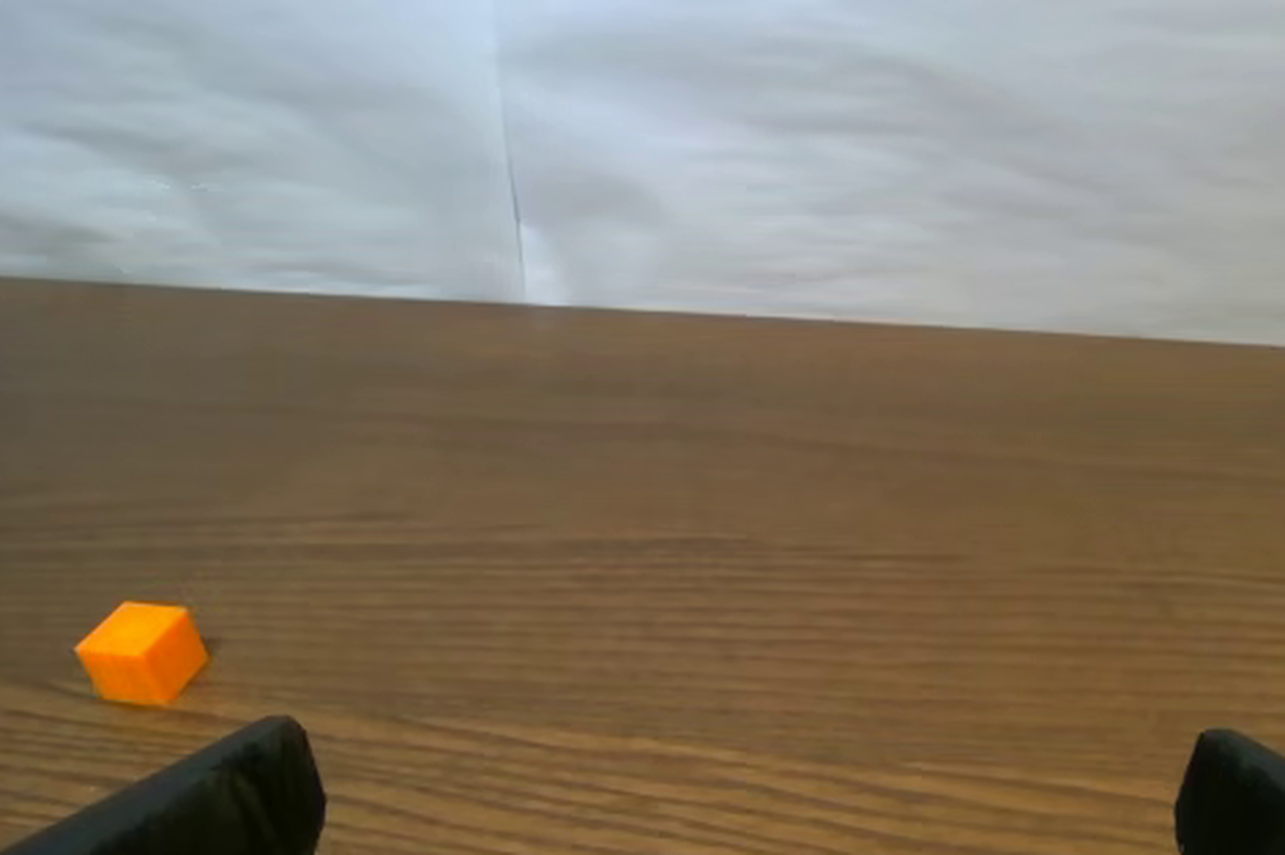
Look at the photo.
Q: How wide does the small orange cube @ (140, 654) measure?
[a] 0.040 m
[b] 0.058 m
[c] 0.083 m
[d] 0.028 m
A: [a]
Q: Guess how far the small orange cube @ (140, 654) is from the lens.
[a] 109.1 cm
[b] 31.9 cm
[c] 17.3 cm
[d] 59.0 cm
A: [b]
